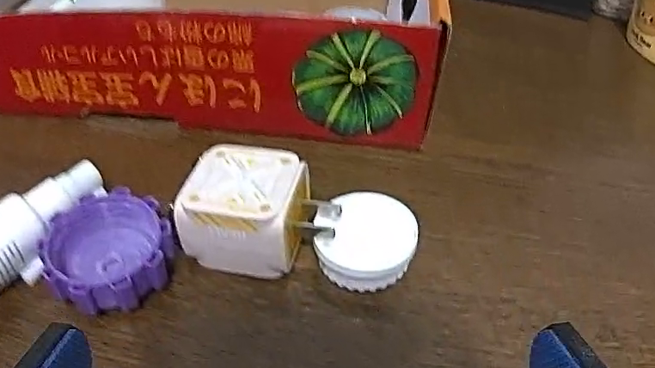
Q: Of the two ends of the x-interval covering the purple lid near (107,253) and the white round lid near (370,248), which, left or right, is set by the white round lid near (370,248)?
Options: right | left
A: right
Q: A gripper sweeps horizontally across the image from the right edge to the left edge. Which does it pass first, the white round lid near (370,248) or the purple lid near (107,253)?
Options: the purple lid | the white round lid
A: the white round lid
